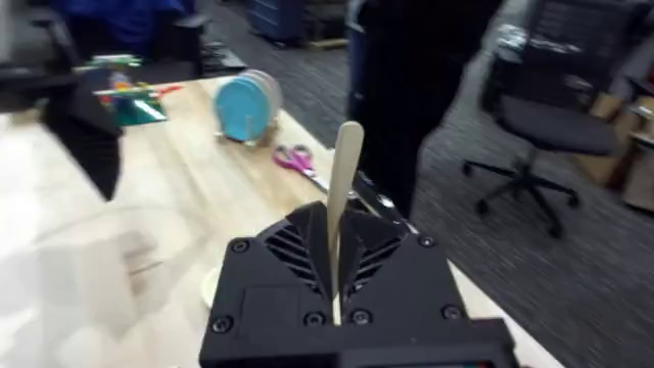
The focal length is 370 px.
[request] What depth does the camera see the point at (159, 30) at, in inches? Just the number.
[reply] 72.3
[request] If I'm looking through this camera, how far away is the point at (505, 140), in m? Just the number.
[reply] 2.824
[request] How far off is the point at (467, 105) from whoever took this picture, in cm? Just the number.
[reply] 326.5
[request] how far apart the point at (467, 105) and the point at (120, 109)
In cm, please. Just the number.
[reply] 300.3
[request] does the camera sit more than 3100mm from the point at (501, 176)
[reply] no
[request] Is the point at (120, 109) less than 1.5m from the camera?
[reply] yes
